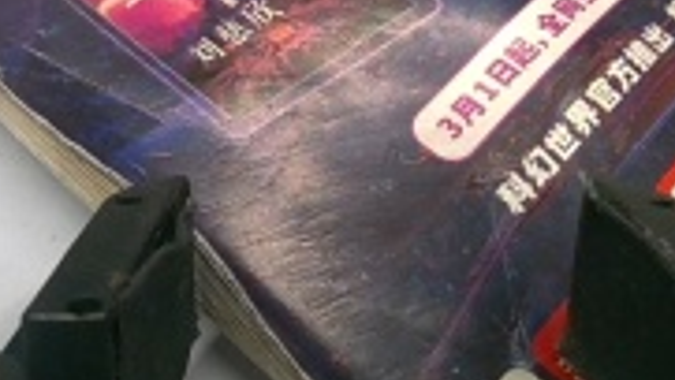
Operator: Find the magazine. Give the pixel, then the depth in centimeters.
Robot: (412, 27), 13.2 centimeters
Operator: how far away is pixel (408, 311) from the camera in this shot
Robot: Along the camera's viewing axis, pixel (408, 311) is 11.0 centimeters out.
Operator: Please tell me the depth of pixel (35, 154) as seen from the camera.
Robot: Pixel (35, 154) is at a depth of 12.3 centimeters.
